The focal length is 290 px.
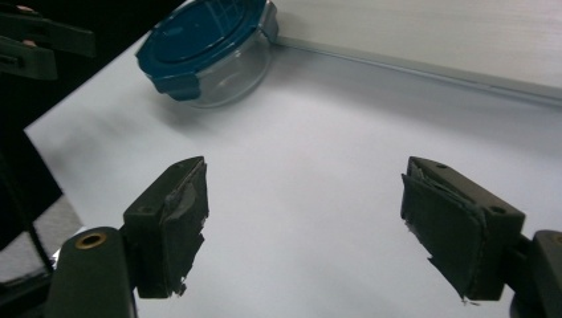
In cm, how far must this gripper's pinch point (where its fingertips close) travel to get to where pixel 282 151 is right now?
14.6

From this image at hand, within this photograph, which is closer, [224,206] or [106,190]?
[224,206]

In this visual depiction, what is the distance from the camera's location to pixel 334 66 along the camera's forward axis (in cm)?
29.7

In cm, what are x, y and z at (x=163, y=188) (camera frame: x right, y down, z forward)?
(-3.3, 0.9, 8.2)

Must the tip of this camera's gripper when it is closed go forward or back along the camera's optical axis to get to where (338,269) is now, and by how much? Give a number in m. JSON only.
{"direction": "forward", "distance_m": 0.076}

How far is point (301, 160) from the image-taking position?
0.246 meters

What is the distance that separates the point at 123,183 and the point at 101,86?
22.1 cm

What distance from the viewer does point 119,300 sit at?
0.052 metres

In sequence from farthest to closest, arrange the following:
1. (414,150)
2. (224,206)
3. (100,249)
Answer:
1. (224,206)
2. (414,150)
3. (100,249)

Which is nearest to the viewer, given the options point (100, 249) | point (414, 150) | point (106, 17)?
point (100, 249)

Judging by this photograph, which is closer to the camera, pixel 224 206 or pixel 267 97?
pixel 224 206

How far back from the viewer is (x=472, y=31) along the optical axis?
9.53 inches

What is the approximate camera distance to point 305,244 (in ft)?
0.671

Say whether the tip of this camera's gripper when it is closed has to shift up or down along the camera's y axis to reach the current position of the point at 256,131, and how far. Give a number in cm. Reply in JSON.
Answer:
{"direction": "up", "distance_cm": 3.3}

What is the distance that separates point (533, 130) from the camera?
0.643 feet

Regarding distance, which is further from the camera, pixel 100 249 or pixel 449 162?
pixel 449 162

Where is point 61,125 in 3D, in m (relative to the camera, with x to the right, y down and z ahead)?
(-0.314, -0.048, 0.411)

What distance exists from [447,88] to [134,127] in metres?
0.338

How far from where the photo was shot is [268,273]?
0.201 metres

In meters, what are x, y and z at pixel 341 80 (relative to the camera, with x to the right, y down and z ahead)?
(0.060, -0.077, 0.282)

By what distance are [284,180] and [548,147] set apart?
0.595 feet

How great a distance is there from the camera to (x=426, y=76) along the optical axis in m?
0.248

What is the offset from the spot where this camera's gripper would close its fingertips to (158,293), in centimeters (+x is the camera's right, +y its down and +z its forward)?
(-4.1, 2.9, -3.8)

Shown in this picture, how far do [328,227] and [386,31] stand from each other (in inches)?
7.87

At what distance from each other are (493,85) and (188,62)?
25.5 centimetres

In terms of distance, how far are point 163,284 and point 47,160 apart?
1.324 ft

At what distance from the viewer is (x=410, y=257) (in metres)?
0.178
